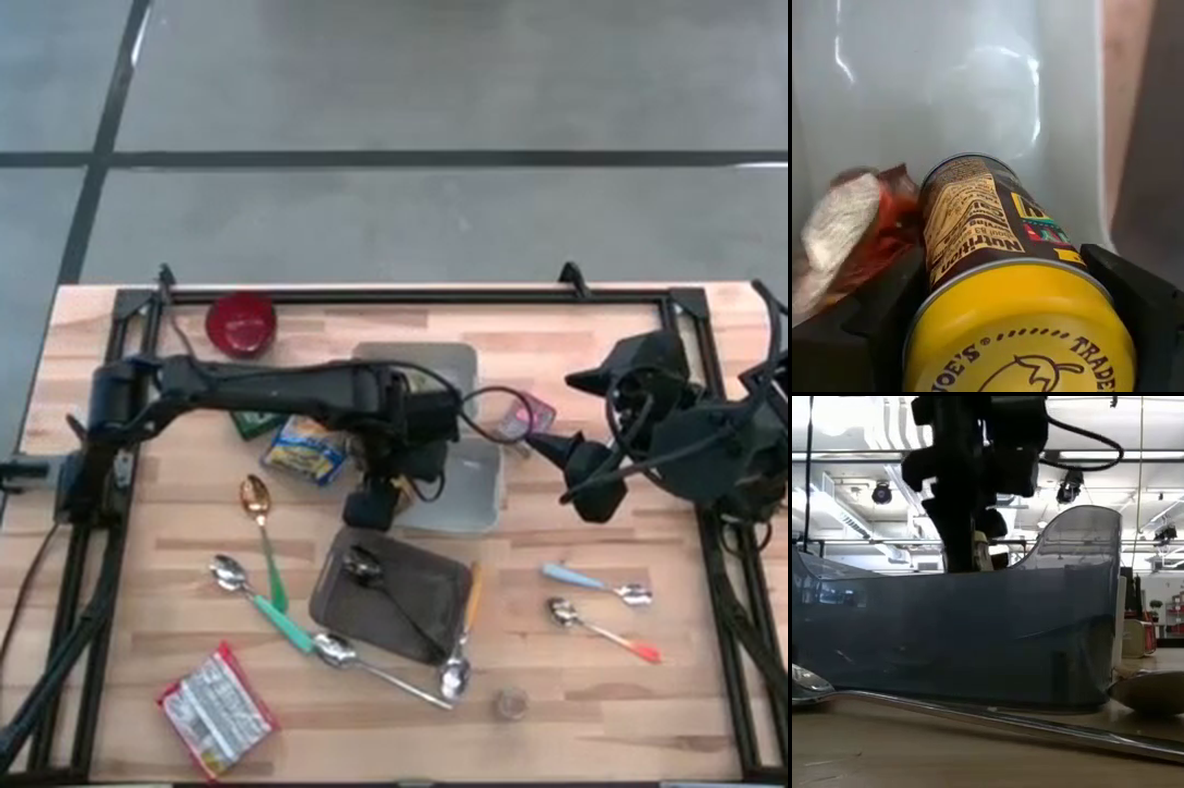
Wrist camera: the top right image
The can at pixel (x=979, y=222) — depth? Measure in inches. The camera is 3.4 in from the can at pixel (x=979, y=222).
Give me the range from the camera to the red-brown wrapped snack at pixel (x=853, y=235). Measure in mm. Roughly 105 mm.
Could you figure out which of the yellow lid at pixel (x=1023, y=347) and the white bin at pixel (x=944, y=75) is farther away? The white bin is deeper.
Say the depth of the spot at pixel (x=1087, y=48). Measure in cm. It's about 17.6 cm away.
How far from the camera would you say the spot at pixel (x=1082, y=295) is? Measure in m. The camera is 0.064 m from the spot at pixel (x=1082, y=295).
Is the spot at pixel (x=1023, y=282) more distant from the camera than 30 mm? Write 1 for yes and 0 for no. 1
